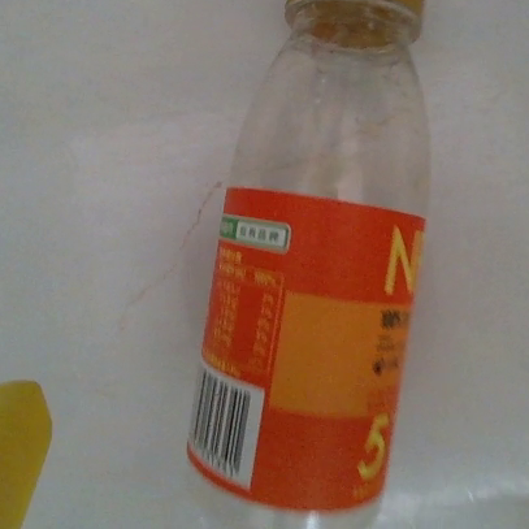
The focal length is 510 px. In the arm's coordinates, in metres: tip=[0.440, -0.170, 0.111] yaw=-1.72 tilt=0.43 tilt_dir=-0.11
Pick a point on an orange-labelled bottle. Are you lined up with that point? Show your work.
Orange-labelled bottle: at (319, 335)
Going straight down, the gripper lands at: (297, 359)
Gap right in the picture ~ 0.005 m
Gap up in the picture ~ 0.006 m
Picture right, in the arm's axes = (cos(yaw), sin(yaw)) = (cos(-1.72), sin(-1.72)) = (-0.149, -0.989)
Picture up, in the arm's axes = (-sin(yaw), cos(yaw)) = (0.989, -0.149)
Move = gap right * picture right + gap up * picture up = 0.005 * (-0.149, -0.989) + 0.006 * (0.989, -0.149) = (0.005, -0.006) m
Goal = tip + move = (0.440, -0.170) + (0.005, -0.006) = (0.445, -0.176) m
Length of the move = sqrt(0.005**2 + (-0.006)**2) = 0.008 m
Lined up (within 0.02 m)? 0.008 < 0.02, so yes
